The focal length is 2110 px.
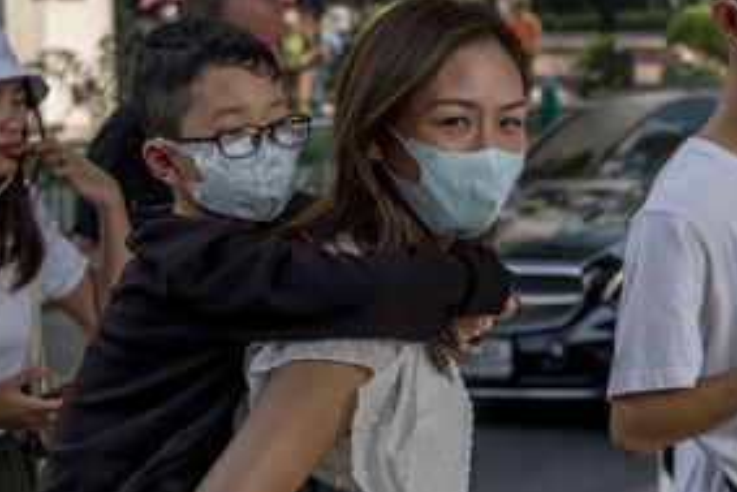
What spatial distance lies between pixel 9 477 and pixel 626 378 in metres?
1.45

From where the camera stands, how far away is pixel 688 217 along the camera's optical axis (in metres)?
3.16

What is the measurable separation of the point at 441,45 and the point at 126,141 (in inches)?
96.7

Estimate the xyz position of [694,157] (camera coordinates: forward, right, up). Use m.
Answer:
(3.29, 0.51, 0.14)

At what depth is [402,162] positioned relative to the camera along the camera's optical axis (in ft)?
8.52

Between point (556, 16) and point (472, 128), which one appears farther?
point (556, 16)

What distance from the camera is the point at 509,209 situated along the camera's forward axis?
1120 centimetres

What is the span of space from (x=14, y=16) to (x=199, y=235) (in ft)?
89.2

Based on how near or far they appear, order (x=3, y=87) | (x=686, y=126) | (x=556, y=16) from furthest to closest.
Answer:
(x=556, y=16)
(x=686, y=126)
(x=3, y=87)

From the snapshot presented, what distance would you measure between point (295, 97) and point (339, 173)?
2209 centimetres

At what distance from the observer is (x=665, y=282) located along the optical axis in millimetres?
3145

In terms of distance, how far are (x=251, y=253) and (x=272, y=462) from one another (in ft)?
0.80

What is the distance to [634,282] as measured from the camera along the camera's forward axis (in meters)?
3.22

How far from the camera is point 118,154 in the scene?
491 cm

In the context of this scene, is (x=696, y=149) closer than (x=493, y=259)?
No

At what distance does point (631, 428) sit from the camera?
3189 mm

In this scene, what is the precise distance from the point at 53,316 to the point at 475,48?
43.3 ft

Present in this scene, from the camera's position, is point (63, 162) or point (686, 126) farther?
point (686, 126)

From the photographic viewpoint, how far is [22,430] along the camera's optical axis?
3.97 meters

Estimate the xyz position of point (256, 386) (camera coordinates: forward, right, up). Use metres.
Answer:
(2.40, -0.13, -0.16)

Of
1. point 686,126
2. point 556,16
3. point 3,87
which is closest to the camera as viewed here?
point 3,87

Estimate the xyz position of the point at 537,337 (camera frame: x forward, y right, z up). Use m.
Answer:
(10.20, 0.82, -0.44)

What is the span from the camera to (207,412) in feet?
8.04
